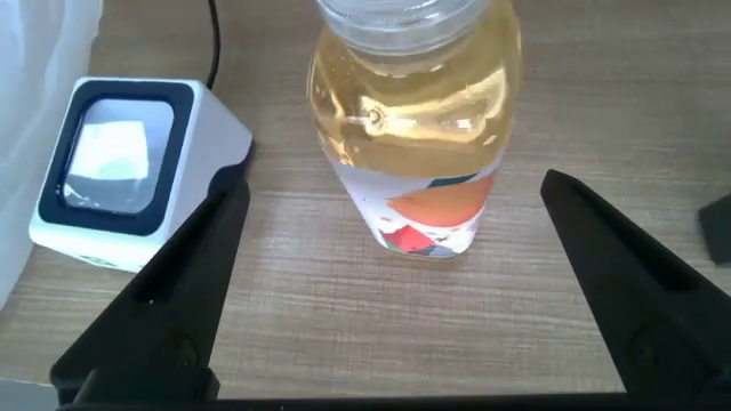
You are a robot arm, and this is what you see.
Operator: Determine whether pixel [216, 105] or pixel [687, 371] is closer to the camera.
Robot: Pixel [687, 371]
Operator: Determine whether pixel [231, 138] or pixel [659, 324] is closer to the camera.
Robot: Pixel [659, 324]
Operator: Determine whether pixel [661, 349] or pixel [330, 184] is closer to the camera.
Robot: Pixel [661, 349]
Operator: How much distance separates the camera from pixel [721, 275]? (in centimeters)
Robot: 21.2 centimeters
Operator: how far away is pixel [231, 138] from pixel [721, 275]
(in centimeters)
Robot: 30.4 centimeters
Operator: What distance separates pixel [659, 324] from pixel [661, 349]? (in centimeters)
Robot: 0.5 centimeters
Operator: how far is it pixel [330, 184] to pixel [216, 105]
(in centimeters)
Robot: 8.6 centimeters
